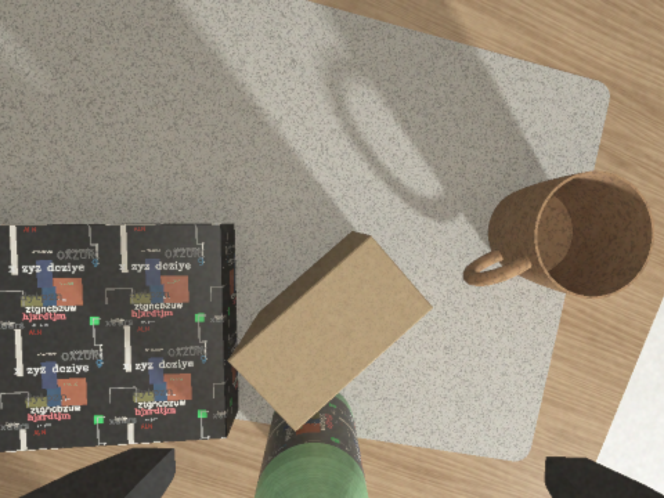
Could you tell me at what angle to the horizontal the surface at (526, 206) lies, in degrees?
89
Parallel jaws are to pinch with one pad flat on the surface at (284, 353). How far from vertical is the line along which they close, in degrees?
0
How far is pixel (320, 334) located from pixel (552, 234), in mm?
238
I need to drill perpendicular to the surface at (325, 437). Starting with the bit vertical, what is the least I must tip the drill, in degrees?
90
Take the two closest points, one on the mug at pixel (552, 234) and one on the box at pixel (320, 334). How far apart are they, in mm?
44
